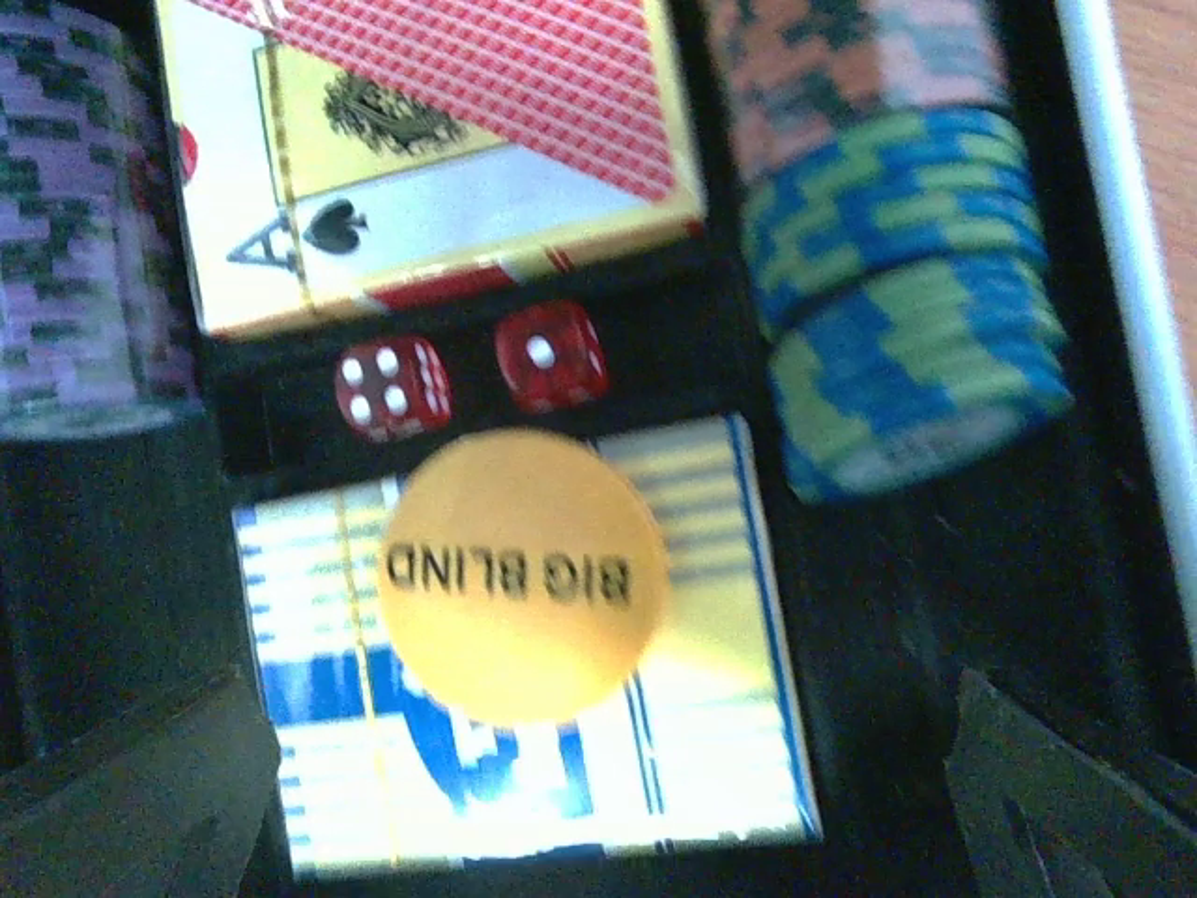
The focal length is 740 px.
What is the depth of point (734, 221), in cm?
11.8
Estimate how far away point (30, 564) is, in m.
0.140
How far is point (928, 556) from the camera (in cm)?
11.6
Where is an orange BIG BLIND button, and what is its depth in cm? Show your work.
Pixel: (526, 562)
Edges: (456, 708), (587, 447)
Size in pixels = sqrt((587 - 456)**2 + (708 - 447)**2) = 292 px
Real size ~ 4.7 cm
Depth = focal length * real size / size in pixels = 740 * 4.7 / 292 = 11.9 cm
